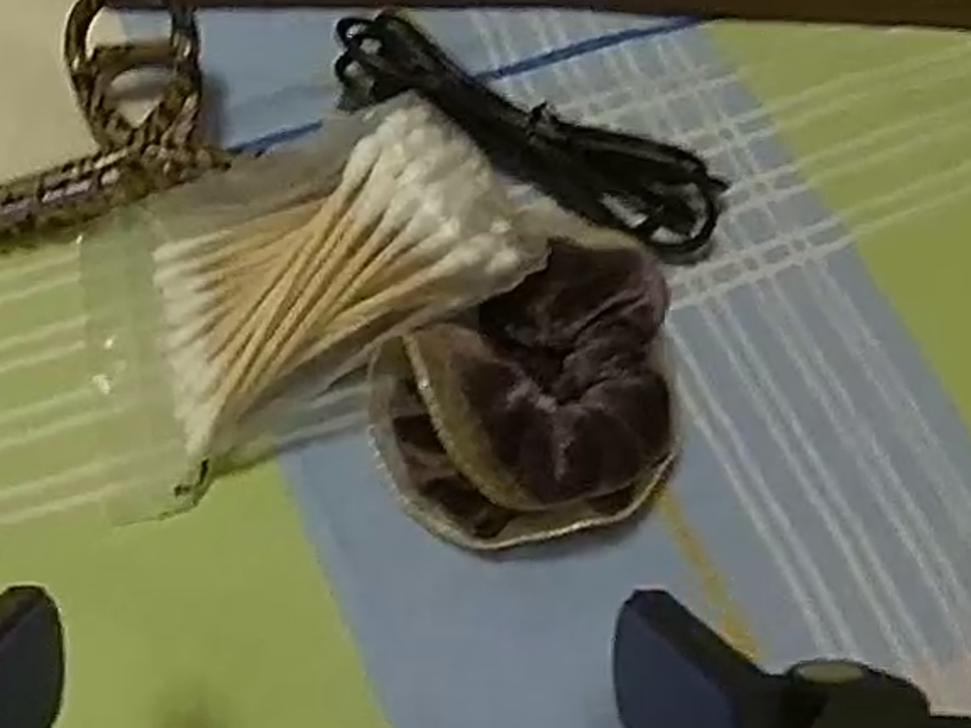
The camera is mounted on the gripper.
Starting a slow downward pan at the top of the picture, which would a viewer see before the other: the dark velvet scrunchie or the leopard-print hair clip?
Answer:
the leopard-print hair clip
Suppose the left side of the image were blacked out. Would the leopard-print hair clip be hidden?
Answer:
yes
Switching this landscape shot to portrait by rotating it 90 degrees to the left, is the dark velvet scrunchie above or below the leopard-print hair clip?
Answer:
above
Suppose you tipped the photo onto its side so its top edge faced right. Which of the leopard-print hair clip or the dark velvet scrunchie would sit nearer the left edge?
Answer:
the dark velvet scrunchie
